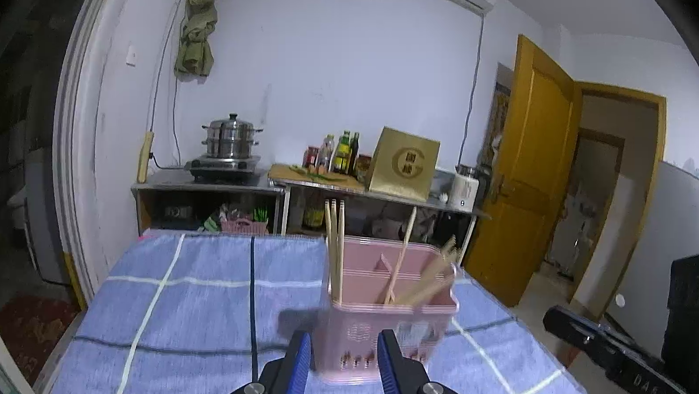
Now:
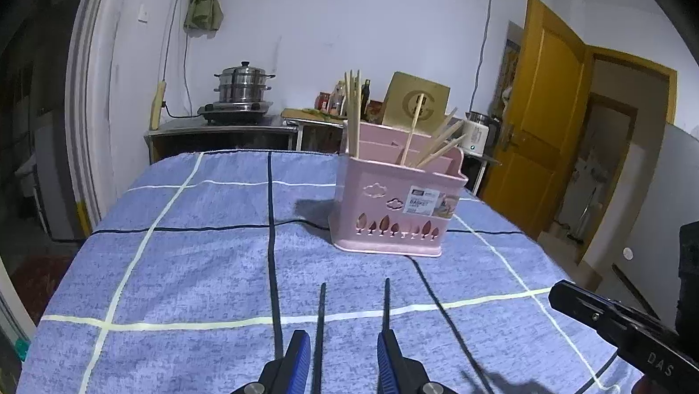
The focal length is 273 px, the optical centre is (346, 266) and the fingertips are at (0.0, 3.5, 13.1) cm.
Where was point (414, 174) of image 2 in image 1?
[401, 312]
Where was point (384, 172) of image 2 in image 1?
[368, 314]
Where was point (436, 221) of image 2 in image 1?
[424, 348]
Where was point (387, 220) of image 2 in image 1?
[372, 353]
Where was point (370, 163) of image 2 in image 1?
[354, 310]
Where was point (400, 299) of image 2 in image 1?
out of view
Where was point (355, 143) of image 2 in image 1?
[338, 277]
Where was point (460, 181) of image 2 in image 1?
[451, 311]
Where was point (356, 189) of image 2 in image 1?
[339, 331]
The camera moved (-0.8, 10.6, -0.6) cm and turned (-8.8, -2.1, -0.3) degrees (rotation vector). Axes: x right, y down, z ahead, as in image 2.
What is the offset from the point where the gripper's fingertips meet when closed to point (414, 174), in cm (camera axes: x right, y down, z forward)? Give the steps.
In image 1: (401, 312)
Lens distortion: too large to triangulate
Depth ≈ 27.6 cm
Right of the camera ≈ 7.4 cm
Down from the camera ≈ -10.0 cm
From the fingertips = (right, down, depth) − fingertips = (7.4, -10.0, 27.6) − (0.0, 3.5, 13.1) = (7.4, -13.5, 14.5) cm
If I closed now, would that point be between the fingertips? no
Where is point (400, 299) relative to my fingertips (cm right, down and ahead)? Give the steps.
In image 1: out of view, so can't triangulate
Depth ≈ 26.7 cm
Right of the camera = (x − centre x) × depth / focal length = (400 − 346) × 26.7 / 273 = 5.3 cm
Down from the camera = (y − centre y) × depth / focal length = (299 − 266) × 26.7 / 273 = 3.2 cm
From the fingertips = (right, down, depth) − fingertips = (5.3, 3.2, 26.7) − (0.0, 3.5, 13.1) = (5.3, -0.3, 13.6) cm
If I closed now, would that point be between the fingertips? no
